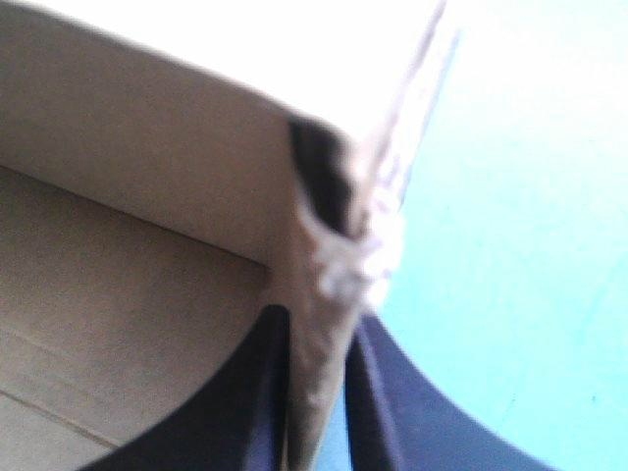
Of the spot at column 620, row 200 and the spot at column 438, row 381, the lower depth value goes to the spot at column 438, row 381.
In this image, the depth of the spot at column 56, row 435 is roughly 0.20 m.
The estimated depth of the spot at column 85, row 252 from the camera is 0.23 m.
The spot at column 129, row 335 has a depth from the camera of 0.22 m.
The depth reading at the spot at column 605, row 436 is 0.21 m.
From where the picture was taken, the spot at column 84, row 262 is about 0.23 m away.
